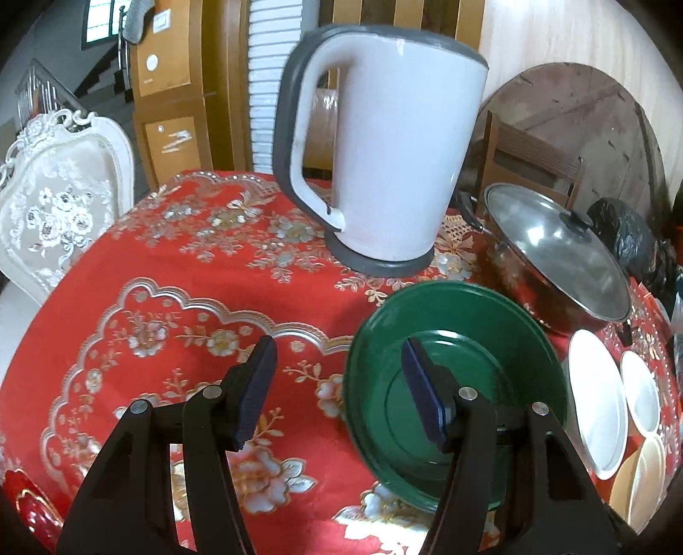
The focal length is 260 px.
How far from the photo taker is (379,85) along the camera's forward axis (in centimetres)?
15.3

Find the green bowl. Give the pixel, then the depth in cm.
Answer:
[483, 333], 20.2 cm

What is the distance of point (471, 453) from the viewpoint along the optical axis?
0.049m

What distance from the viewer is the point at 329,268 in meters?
0.282

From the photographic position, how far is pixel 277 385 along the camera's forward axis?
0.621 ft

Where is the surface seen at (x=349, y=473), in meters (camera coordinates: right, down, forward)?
(0.008, 0.133, 0.146)

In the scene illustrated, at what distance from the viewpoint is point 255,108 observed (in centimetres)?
70.2

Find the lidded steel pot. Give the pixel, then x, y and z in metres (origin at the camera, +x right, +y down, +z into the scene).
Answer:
(555, 261), at (0.322, -0.028, 0.292)

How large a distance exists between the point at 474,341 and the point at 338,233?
175 millimetres

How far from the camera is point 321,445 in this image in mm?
160

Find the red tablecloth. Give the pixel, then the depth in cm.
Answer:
(171,278), 25.3 cm

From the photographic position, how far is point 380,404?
0.182 metres

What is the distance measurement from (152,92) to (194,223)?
0.777 metres

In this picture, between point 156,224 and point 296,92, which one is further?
point 156,224

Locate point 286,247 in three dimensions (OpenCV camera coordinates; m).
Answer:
(-0.060, -0.037, 0.300)

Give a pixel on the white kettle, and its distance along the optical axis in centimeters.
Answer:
(384, 150), 19.3 centimeters

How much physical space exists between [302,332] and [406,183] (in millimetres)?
157

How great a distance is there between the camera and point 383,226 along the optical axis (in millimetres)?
245

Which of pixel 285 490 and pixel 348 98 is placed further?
pixel 348 98

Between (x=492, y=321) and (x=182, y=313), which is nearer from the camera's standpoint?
(x=492, y=321)
